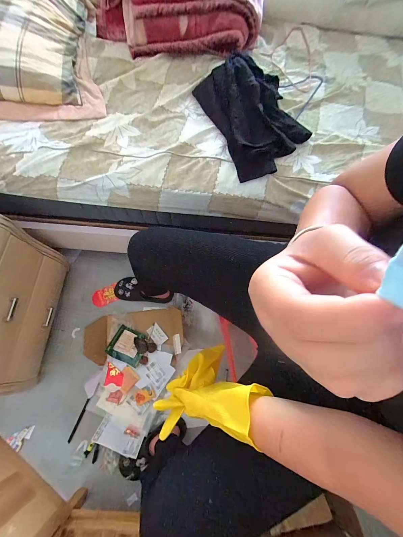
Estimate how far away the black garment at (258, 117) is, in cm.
65.8
